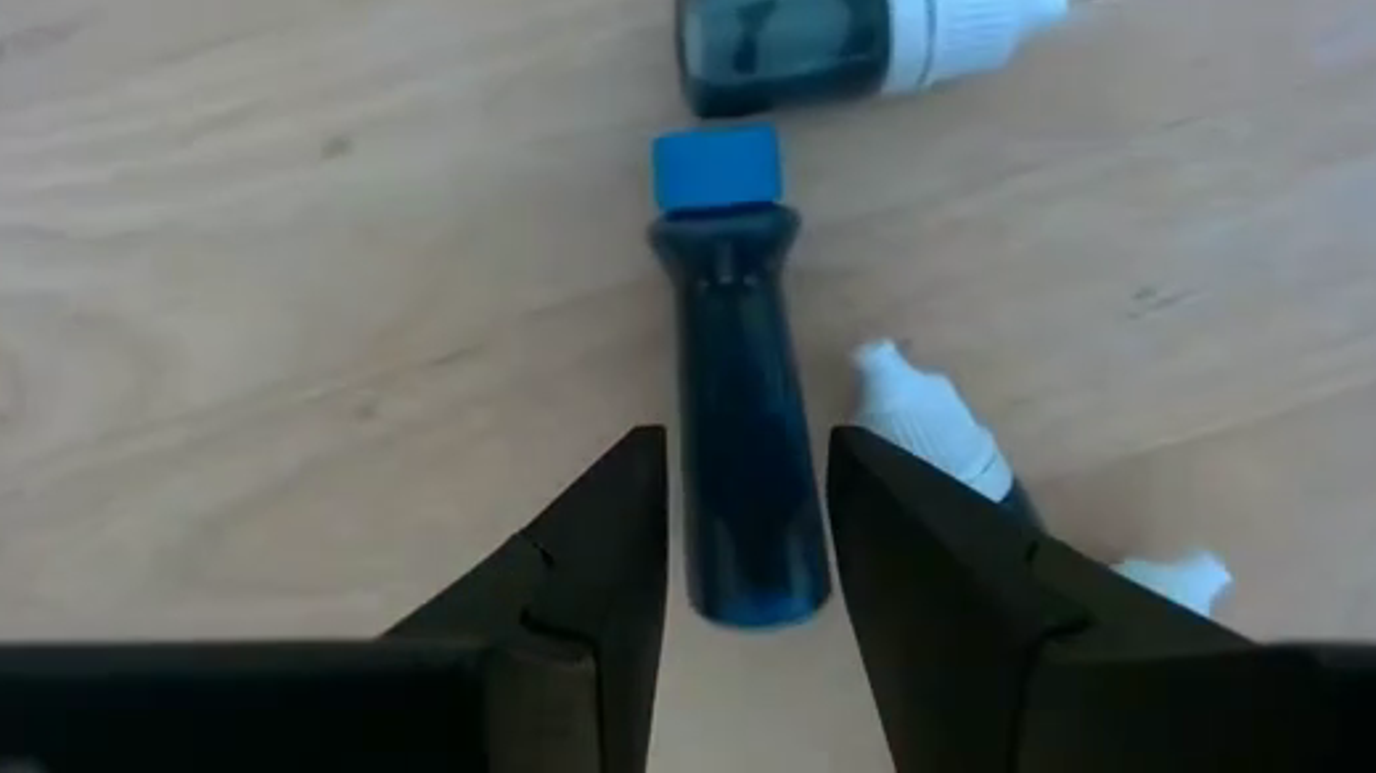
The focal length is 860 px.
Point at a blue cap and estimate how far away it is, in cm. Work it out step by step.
Pixel: (721, 162)
Edges: (655, 173), (779, 163)
Apparent span = sqrt((779 - 655)^2 + (173 - 163)^2) = 124 px
Actual span ≈ 1.5 cm
Depth = focal length * actual span / apparent span = 860 * 1.5 / 124 = 10.4 cm
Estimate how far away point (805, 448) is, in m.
0.110
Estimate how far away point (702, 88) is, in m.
0.108
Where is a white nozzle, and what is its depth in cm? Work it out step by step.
Pixel: (914, 411)
Edges: (860, 375), (1000, 455)
Apparent span = sqrt((1000 - 860)^2 + (455 - 375)^2) = 161 px
Actual span ≈ 2.2 cm
Depth = focal length * actual span / apparent span = 860 * 2.2 / 161 = 11.8 cm
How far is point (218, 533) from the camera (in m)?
0.131
